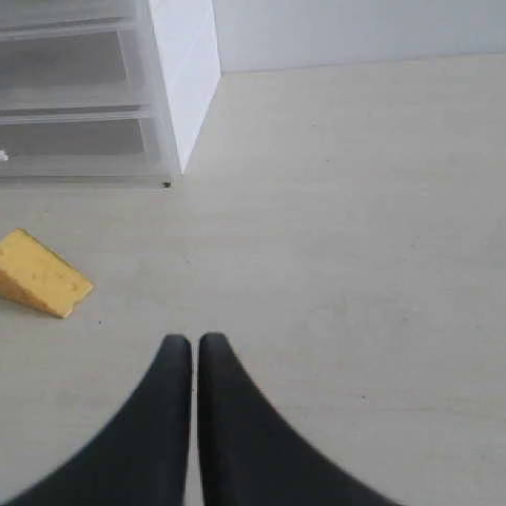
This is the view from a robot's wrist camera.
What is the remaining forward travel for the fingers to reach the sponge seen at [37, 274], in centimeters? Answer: 23.0
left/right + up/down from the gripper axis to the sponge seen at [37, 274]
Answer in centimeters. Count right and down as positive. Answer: -10.9, 8.4
